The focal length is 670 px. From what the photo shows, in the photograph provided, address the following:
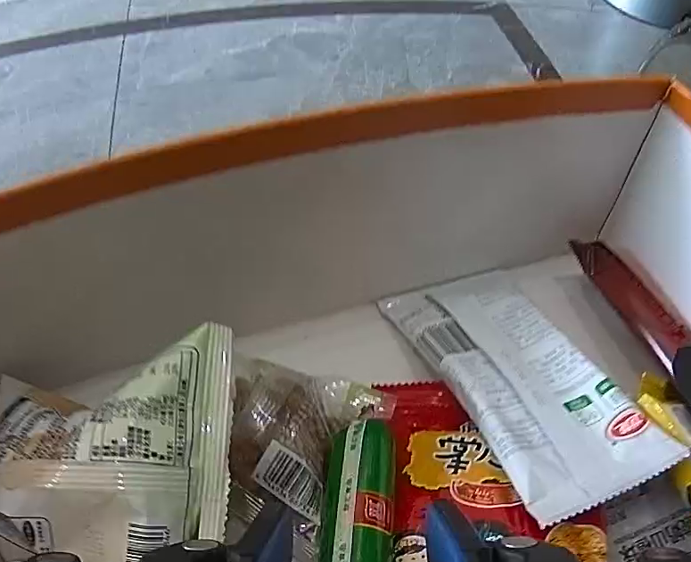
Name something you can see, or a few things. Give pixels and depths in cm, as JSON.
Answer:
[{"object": "red packet", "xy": [459, 476], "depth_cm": 21.9}, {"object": "pale green bag", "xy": [125, 450], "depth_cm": 17.9}, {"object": "green sausage", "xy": [357, 521], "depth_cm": 19.7}, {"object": "white packet", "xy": [544, 387], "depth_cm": 23.6}, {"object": "dark red bar", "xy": [633, 298], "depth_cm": 27.4}, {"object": "orange-rimmed white box", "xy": [267, 137], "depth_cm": 20.2}]

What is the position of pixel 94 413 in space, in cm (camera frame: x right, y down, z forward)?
(-7.7, 3.9, 19.0)

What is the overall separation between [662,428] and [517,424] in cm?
5.5

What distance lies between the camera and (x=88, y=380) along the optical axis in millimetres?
263

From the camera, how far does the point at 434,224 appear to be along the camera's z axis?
265mm

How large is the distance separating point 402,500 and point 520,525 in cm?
4.1

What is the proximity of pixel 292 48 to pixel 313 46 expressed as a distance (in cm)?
3.9

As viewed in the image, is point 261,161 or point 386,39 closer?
point 261,161

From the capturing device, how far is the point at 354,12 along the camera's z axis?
1.233 metres

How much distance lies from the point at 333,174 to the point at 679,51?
81.9cm

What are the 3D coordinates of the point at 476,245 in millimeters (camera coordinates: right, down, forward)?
(57, -16, 287)

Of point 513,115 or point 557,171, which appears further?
point 557,171

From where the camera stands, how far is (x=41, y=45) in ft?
3.778

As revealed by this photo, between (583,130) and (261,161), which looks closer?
(261,161)

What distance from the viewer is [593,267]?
0.289 m

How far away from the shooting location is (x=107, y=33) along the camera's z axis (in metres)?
1.170

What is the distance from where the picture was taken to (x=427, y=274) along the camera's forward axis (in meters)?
0.293

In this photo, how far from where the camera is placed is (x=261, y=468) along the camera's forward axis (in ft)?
0.696
